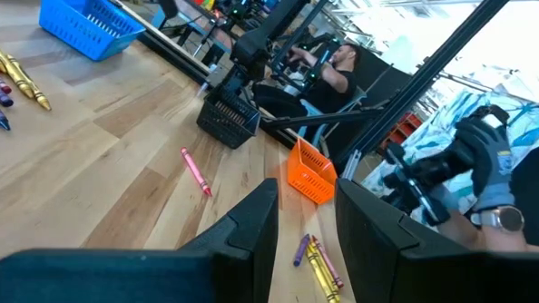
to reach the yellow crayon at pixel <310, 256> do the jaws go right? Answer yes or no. Yes
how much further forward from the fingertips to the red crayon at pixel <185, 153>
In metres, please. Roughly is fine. 0.31 metres
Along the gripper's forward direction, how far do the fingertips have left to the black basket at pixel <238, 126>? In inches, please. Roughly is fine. 16 inches
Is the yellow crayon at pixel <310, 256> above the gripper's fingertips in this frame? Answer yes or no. No
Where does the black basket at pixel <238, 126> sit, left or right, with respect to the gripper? Left
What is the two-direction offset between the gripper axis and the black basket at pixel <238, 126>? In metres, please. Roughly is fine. Left 0.09 metres, down 0.10 metres
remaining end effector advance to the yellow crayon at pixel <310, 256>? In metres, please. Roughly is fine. 0.27 metres
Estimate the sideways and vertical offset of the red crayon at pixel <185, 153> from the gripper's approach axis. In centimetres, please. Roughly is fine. Left 16 centimetres, down 11 centimetres
